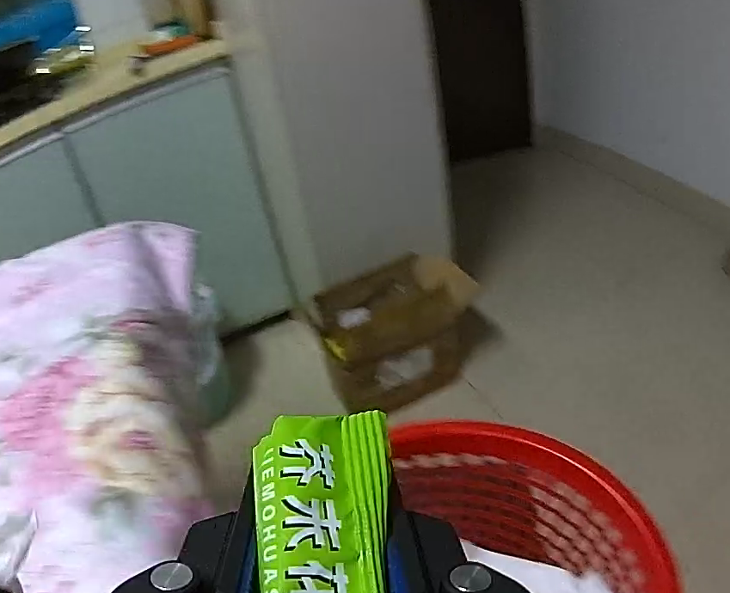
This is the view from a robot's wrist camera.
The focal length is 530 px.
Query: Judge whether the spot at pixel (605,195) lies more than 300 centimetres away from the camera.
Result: no
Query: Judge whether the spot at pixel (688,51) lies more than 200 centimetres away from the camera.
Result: no
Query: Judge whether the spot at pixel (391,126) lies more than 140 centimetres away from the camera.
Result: no
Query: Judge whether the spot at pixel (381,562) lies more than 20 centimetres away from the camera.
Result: no
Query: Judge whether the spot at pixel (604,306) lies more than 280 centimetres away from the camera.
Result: no
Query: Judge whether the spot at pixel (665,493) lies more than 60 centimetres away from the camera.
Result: yes
